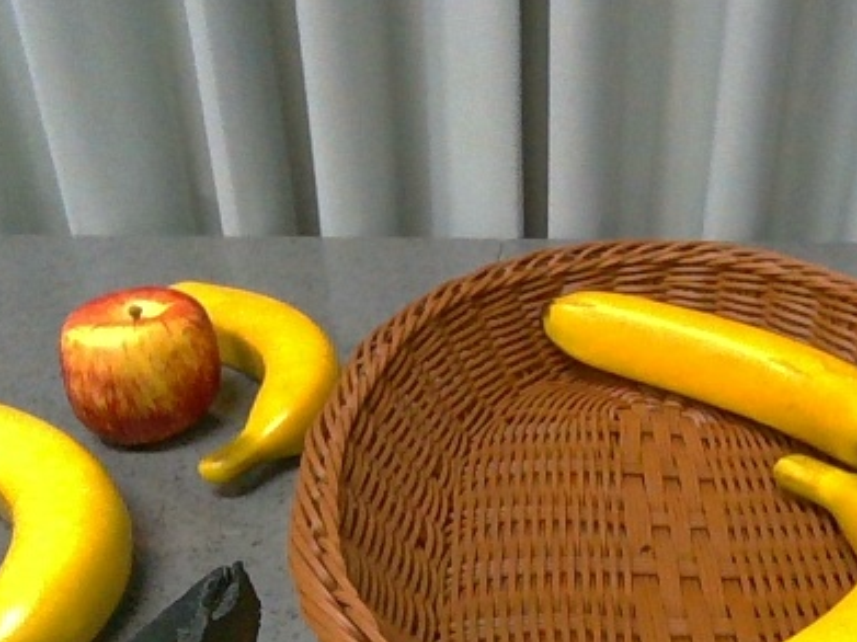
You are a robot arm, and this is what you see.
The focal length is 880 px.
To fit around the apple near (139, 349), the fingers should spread 67 mm.
